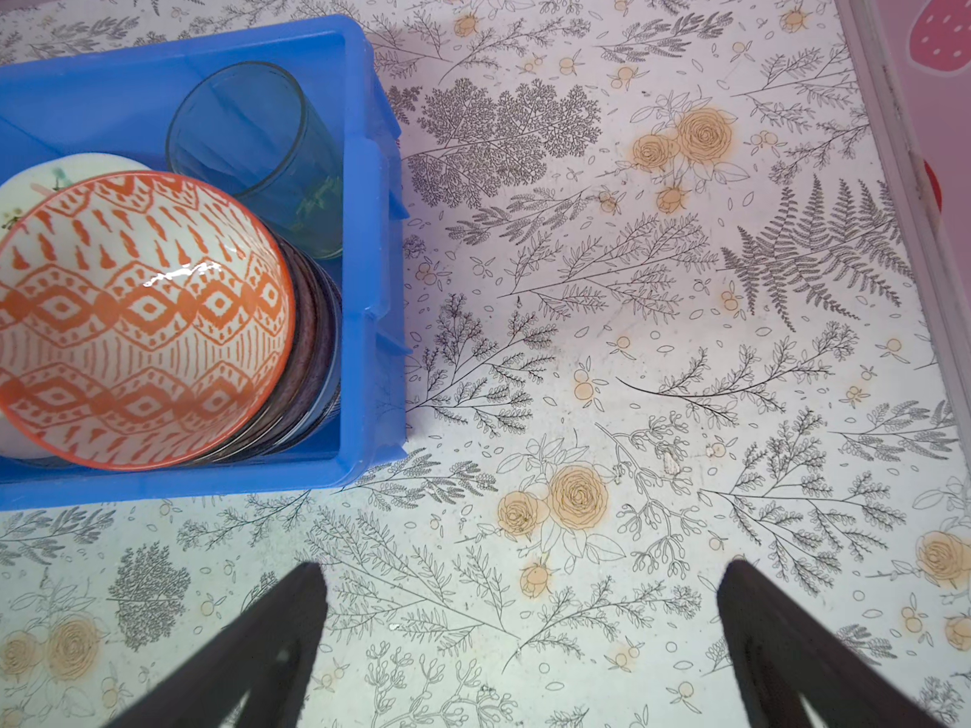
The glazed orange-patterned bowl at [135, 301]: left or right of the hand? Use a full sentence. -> The side of the gripper that the glazed orange-patterned bowl at [135, 301] is on is the left.
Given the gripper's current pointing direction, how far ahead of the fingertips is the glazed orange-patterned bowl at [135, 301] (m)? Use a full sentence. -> The approach depth from the fingertips to the glazed orange-patterned bowl at [135, 301] is about 0.135 m.
